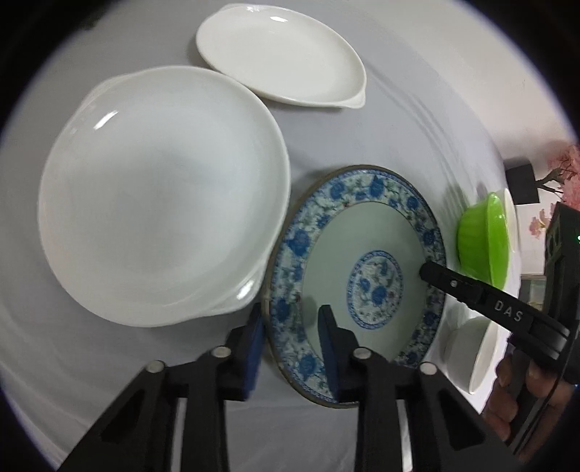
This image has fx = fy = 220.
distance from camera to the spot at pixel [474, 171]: 28cm
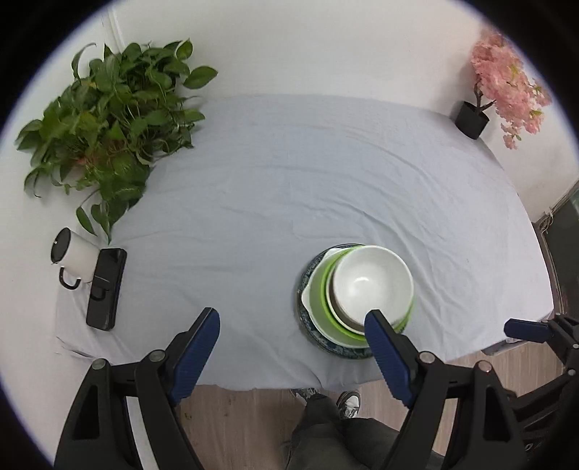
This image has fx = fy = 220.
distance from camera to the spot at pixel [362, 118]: 56cm
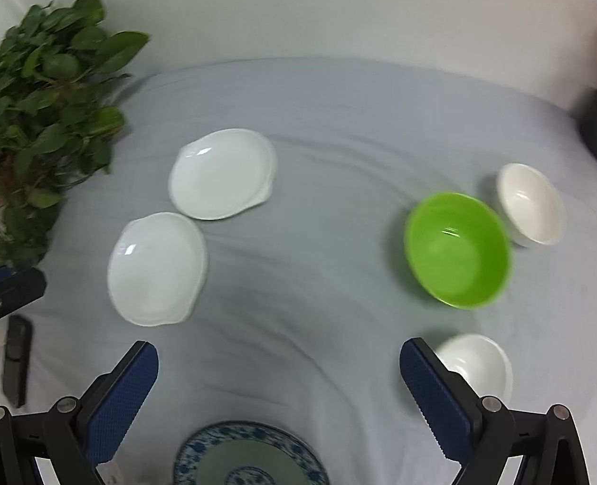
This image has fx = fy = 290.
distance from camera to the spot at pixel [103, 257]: 41cm
